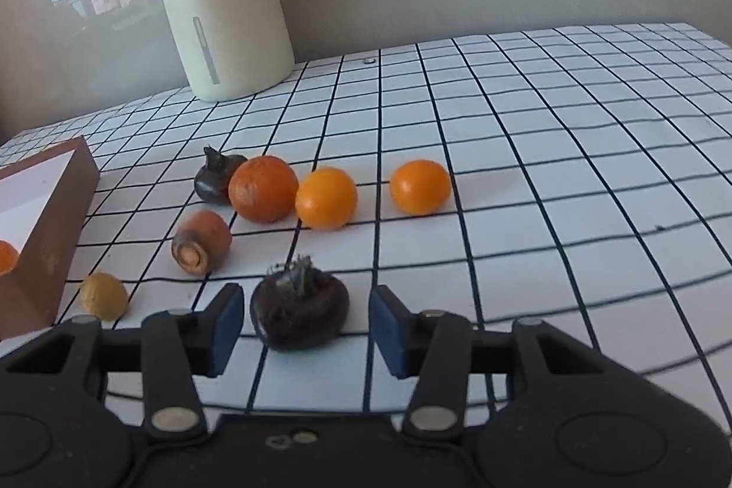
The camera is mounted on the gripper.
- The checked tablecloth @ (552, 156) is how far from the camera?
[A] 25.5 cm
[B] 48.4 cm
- [A] 25.5 cm
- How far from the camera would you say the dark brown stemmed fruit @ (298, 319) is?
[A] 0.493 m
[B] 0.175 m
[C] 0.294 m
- [B] 0.175 m
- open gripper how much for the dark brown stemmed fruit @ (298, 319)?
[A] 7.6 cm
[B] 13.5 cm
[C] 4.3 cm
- [C] 4.3 cm
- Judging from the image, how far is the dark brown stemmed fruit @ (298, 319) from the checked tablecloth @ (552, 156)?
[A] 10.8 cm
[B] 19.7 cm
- [B] 19.7 cm
